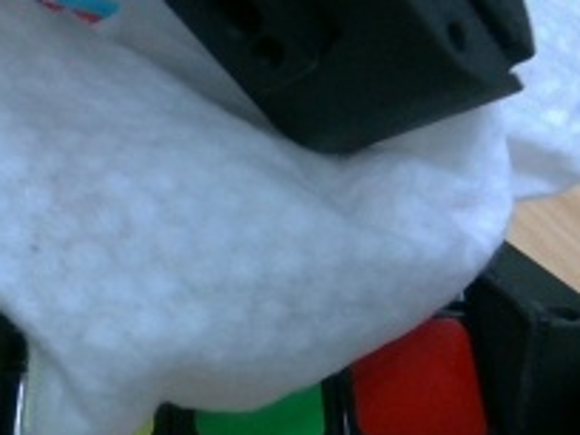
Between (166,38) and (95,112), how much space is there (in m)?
0.012

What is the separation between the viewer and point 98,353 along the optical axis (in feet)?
0.201

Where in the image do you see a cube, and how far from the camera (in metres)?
(277, 430), 0.068 metres

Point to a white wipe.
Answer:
(160,226)

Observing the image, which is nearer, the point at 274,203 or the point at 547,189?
the point at 274,203

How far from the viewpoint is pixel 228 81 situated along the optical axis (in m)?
0.068

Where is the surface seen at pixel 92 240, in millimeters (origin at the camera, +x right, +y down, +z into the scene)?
(-20, 2, 61)

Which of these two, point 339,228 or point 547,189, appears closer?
point 339,228

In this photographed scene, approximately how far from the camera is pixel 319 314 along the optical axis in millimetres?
67

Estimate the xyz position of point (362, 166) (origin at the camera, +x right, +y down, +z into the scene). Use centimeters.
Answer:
(0.7, -0.6, 7.0)

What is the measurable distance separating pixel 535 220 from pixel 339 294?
0.224 meters

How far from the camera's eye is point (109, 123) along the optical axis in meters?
0.065

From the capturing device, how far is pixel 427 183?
70 millimetres

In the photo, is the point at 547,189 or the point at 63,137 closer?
the point at 63,137

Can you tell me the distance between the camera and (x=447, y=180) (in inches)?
2.81

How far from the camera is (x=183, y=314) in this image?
0.205 feet

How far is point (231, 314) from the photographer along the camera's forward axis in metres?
0.064
